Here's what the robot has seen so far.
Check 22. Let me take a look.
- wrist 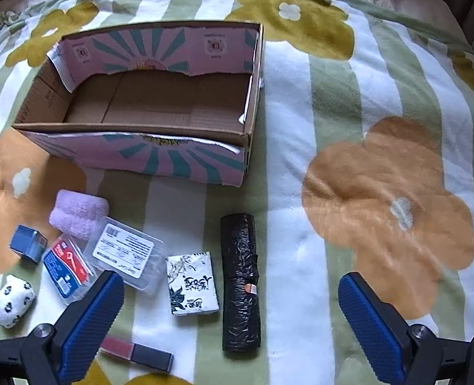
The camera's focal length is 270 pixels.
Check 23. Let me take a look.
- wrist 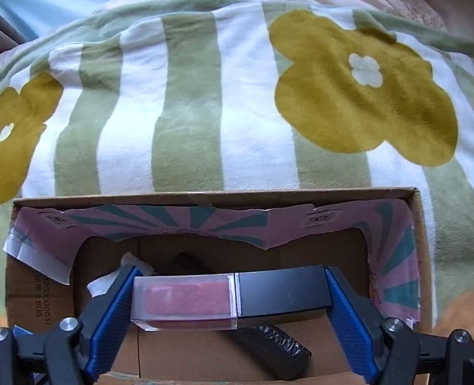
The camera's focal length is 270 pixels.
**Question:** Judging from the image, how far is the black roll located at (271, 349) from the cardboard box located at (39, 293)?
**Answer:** I get 20.3 centimetres.

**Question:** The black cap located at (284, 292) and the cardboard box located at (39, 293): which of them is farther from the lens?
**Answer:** The cardboard box is the more distant one.

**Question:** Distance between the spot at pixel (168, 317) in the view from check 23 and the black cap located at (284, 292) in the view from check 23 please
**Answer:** Around 4.5 centimetres, point to point.

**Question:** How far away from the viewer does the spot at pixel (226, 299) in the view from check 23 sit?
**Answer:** Maybe 9.3 centimetres.

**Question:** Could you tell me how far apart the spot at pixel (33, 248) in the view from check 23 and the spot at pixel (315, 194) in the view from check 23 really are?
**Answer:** Straight line: 21.4 centimetres.

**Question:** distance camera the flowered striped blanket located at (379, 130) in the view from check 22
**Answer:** Close to 33.1 centimetres.

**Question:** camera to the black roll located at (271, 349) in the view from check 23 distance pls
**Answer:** Looks like 18.5 centimetres.

